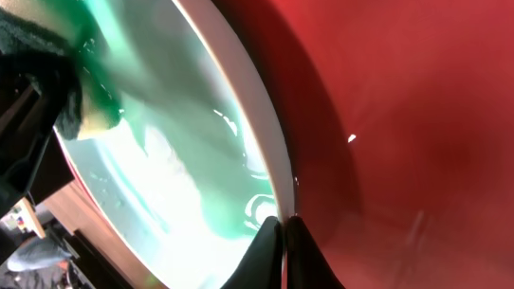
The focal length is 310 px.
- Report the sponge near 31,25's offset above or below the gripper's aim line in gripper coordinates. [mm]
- up: 52 millimeters
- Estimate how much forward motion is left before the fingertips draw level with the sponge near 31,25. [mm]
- about 67 millimeters
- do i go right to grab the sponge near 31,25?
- no
